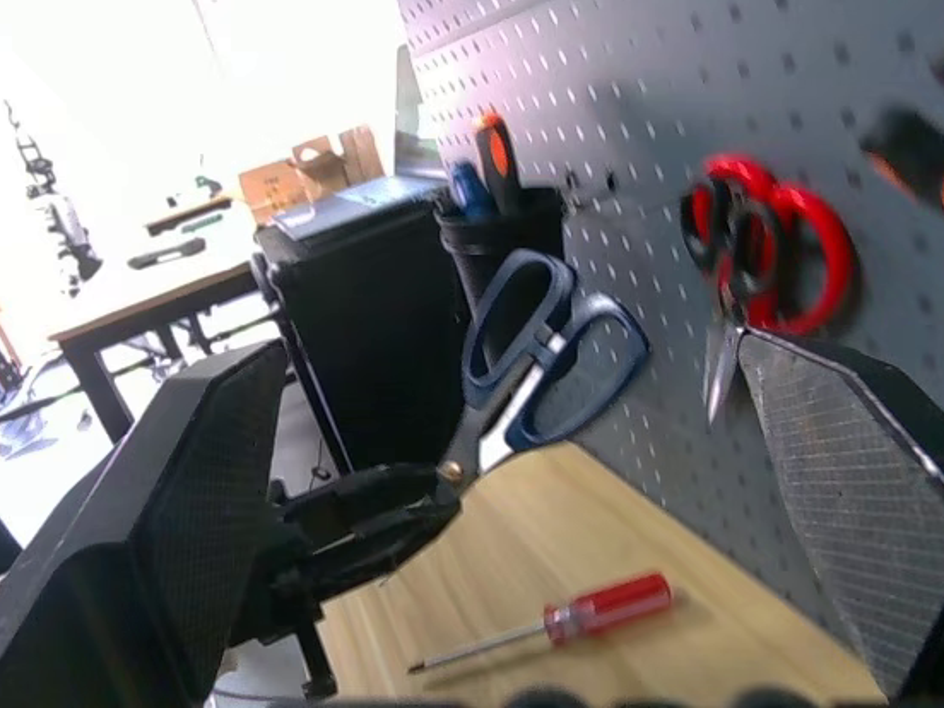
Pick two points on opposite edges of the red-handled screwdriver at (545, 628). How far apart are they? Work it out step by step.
True size ≈ 17.8 cm
Opposite edges: (409, 672), (669, 589)
Size in the image = √((669 − 409)² + (672 − 589)²) = 273 px
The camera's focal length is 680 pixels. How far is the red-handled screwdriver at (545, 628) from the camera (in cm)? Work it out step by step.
Distance from the camera = focal length × true size ÷ size in the image = 680 × 17.8 ÷ 273 = 44.3 cm
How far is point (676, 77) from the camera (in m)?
0.33
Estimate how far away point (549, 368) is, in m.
0.29
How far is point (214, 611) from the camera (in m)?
0.07
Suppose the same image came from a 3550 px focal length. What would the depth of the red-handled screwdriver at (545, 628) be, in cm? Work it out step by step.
Distance from the camera = focal length × true size ÷ size in the image = 3550 × 17.8 ÷ 273 = 231.5 cm
